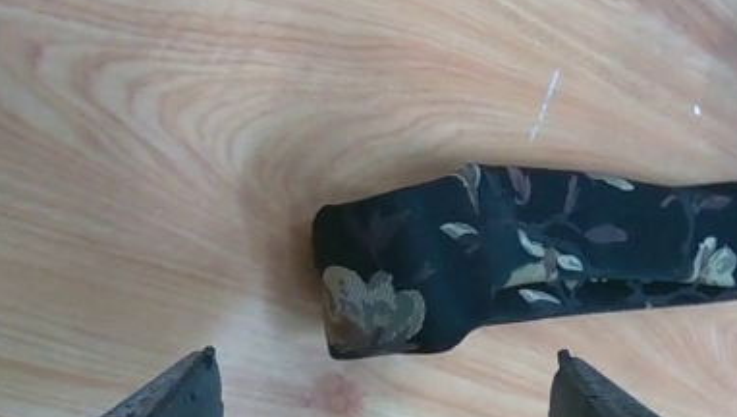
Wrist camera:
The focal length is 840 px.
(1) Answer this for the image: point [95, 14] closer to the camera than point [556, 392]?
1: Yes 2: No
Solution: 2: No
(2) Which is farther out, point [664, 72] or point [195, 165]?
1: point [195, 165] 2: point [664, 72]
Solution: 2: point [664, 72]
(3) At what distance from the camera does point [54, 60] appear?
1: 25.4 cm 2: 17.6 cm 3: 36.7 cm 4: 53.1 cm
Solution: 2: 17.6 cm
(4) Quick sanity check: point [29, 45] more than 11 cm out from the camera?
1: No 2: Yes
Solution: 2: Yes
(5) Quick one: depth of point [334, 313]?
1: 34.7 cm 2: 10.5 cm 3: 19.1 cm
Solution: 3: 19.1 cm
(6) Give an estimate of the distance between point [54, 60] and point [556, 392].
1: 6.4 cm 2: 12.0 cm
Solution: 2: 12.0 cm
